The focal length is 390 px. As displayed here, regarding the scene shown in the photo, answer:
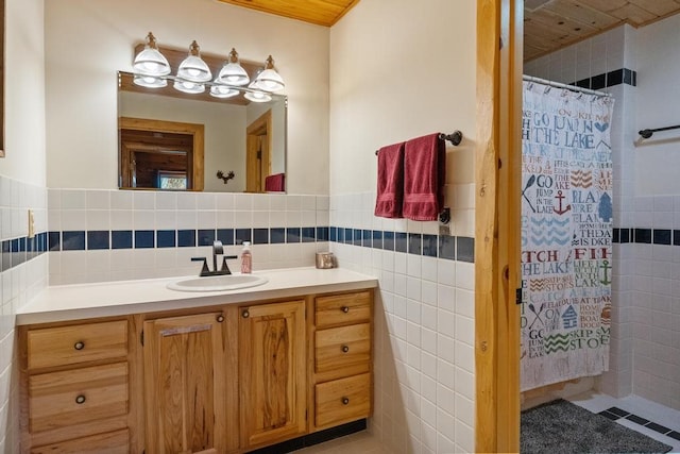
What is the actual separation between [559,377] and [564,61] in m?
2.12

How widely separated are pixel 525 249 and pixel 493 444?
46.6 inches

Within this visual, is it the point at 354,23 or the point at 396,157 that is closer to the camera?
the point at 396,157

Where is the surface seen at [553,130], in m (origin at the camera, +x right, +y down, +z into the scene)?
(1.25, -0.57, 2.31)

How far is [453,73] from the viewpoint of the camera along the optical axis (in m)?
1.62

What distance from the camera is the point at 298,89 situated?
8.17ft

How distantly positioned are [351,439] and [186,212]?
1529 millimetres

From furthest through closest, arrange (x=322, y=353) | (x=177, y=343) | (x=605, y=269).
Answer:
(x=605, y=269), (x=322, y=353), (x=177, y=343)

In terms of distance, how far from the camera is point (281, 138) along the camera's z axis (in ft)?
8.05

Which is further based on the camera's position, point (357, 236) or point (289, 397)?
point (357, 236)

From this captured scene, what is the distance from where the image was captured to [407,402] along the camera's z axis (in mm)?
1888

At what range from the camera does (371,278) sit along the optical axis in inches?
83.7

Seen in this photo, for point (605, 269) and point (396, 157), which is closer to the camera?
point (396, 157)

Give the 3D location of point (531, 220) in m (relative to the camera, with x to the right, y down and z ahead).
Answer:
(1.11, -0.04, 2.27)

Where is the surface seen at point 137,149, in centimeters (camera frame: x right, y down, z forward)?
(-108, -41, 209)

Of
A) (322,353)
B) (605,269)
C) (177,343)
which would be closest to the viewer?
(177,343)

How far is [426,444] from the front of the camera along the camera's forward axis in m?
1.76

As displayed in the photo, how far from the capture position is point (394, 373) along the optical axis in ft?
6.49

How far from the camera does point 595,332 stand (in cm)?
245

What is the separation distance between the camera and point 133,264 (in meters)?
2.07

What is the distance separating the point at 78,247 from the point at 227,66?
49.2 inches

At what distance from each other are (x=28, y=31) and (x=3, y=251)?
98cm

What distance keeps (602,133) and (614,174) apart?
0.29 metres
